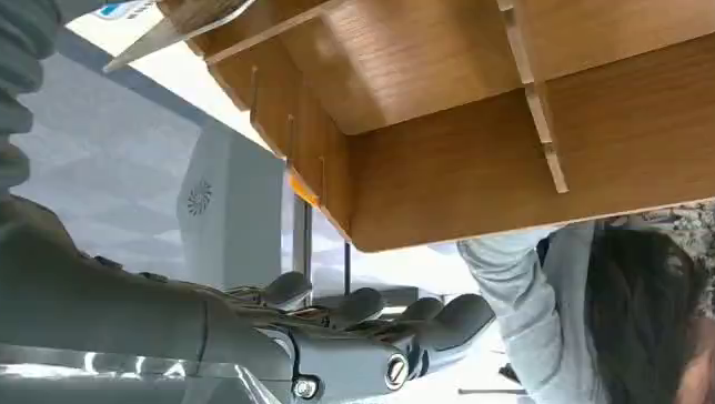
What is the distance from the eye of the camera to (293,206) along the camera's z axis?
1509 millimetres

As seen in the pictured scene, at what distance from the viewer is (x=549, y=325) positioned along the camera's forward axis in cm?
63.7

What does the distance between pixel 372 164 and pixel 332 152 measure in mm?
20

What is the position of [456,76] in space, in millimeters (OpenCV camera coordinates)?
(42, -54, 205)

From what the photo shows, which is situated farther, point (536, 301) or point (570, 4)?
point (536, 301)

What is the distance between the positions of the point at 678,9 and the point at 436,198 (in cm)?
11.1

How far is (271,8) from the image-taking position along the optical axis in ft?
0.502

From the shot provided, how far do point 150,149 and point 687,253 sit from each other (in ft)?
6.416

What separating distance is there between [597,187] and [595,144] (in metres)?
0.017

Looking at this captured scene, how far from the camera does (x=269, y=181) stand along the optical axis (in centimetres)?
124.3

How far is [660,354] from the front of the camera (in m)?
0.610

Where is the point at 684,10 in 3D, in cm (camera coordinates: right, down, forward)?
(11.6, -6.8, 17.0)

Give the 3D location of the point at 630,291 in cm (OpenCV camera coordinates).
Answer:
(35.2, 11.5, 62.4)

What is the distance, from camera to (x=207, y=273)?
1.096 metres

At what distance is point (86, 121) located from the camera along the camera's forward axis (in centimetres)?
179.7

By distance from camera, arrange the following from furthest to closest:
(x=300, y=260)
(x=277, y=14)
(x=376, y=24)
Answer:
(x=300, y=260) → (x=376, y=24) → (x=277, y=14)

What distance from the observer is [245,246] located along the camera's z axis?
113.1cm

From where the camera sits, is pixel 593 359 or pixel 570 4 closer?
pixel 570 4

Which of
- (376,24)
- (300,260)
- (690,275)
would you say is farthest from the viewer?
(300,260)

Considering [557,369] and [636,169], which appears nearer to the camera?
[636,169]

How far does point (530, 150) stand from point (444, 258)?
155.64 inches

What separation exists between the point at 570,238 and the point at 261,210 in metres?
0.742

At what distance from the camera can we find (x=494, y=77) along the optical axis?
20.3 centimetres
